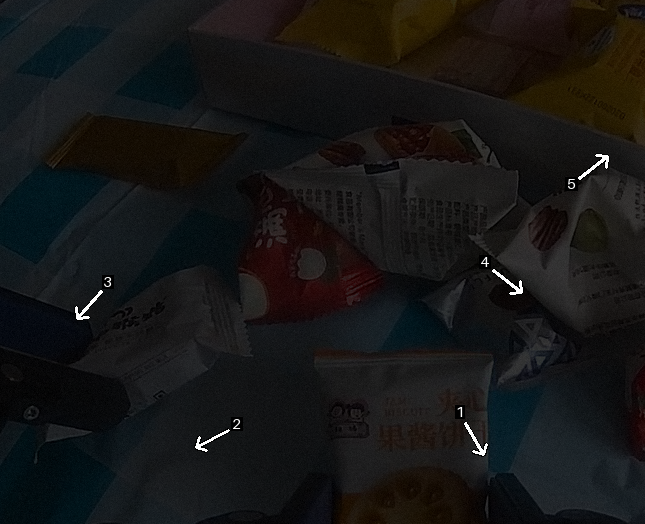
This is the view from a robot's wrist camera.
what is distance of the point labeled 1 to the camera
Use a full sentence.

The range from the camera to the point labeled 1 is 5.5in.

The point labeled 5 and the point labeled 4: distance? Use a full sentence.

The point labeled 5 and the point labeled 4 sit about 2.4in from each other.

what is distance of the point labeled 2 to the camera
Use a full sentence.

Relative to the camera, the point labeled 2 sits at a depth of 7.8in.

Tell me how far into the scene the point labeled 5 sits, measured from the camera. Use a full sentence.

In camera coordinates, the point labeled 5 has a depth of 8.1in.

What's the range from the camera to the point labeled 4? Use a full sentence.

The distance from the camera to the point labeled 4 is 7.7in.

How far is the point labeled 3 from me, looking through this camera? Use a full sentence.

Judging by eye, the point labeled 3 is 8.2in from the camera.

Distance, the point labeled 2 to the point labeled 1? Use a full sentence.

The distance from the point labeled 2 to the point labeled 1 is 3.9in.

